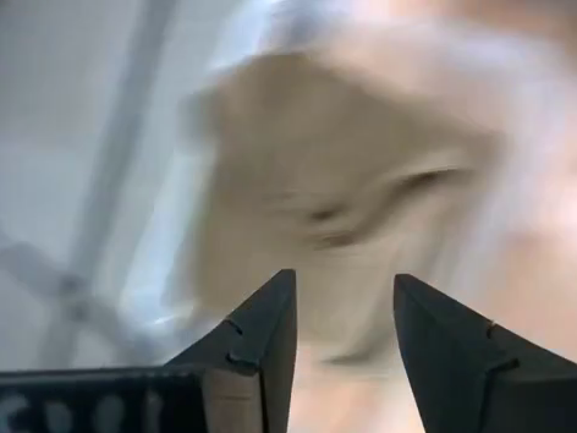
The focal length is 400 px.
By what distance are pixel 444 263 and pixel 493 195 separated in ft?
0.226

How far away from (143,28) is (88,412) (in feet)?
5.895

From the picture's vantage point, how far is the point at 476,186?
0.316 m

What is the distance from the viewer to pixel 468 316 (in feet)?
0.250

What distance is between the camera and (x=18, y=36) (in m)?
1.876

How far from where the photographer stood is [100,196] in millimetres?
1686

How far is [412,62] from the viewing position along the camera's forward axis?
0.339m

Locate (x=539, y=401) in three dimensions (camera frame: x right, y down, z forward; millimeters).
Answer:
(32, 23, 47)

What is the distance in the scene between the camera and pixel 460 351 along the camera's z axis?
0.218ft

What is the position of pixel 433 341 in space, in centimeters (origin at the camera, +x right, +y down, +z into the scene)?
(2.9, 2.5, 7.7)

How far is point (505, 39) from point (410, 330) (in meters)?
0.311

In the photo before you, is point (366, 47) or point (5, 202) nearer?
point (366, 47)

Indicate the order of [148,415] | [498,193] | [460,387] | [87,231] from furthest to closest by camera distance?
[87,231] → [498,193] → [460,387] → [148,415]

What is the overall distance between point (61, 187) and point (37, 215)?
20.1cm

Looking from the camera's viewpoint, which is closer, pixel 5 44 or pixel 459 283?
pixel 459 283

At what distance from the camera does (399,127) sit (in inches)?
13.15

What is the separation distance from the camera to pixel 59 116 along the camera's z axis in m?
1.782

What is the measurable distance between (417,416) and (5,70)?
2.292 metres

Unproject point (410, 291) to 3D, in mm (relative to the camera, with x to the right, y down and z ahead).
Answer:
(28, 17, 90)

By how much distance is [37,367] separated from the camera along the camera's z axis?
73.54 inches

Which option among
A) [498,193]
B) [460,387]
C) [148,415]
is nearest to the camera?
[148,415]

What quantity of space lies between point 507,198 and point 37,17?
2.174 meters
